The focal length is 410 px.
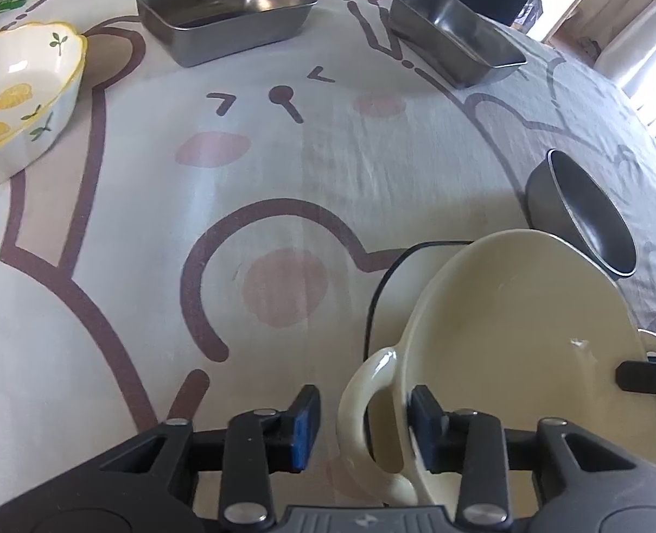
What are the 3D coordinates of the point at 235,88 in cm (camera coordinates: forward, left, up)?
(27.6, 7.0, 13.2)

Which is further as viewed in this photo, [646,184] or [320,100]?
[646,184]

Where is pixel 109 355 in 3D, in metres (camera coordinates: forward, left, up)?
(0.175, 0.108, -0.041)

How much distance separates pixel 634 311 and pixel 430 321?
10.78 inches

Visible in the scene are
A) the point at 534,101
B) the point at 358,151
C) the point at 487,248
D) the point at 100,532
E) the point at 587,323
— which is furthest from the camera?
the point at 534,101

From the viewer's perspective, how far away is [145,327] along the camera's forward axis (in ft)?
0.612

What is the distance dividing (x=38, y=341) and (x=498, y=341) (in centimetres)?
23.9

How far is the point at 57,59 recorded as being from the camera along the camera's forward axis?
0.223 metres

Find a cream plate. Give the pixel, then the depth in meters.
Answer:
(393, 285), 0.178 meters

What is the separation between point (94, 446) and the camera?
0.153 meters

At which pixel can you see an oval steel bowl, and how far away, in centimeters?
(583, 215), 29.9 centimeters

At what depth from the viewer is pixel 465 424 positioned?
0.094 meters

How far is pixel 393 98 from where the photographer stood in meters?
0.320

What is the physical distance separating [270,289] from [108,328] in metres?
0.088

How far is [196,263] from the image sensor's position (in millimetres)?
209

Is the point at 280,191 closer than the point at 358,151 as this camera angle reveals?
Yes

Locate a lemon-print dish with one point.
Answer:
[2,101]

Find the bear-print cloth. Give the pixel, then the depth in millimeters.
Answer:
[148,241], 207 millimeters

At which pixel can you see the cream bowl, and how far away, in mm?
(518,340), 197 mm

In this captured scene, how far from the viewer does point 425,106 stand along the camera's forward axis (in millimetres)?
328

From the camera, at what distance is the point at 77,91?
0.210m

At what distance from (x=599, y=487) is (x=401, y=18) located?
0.416 m
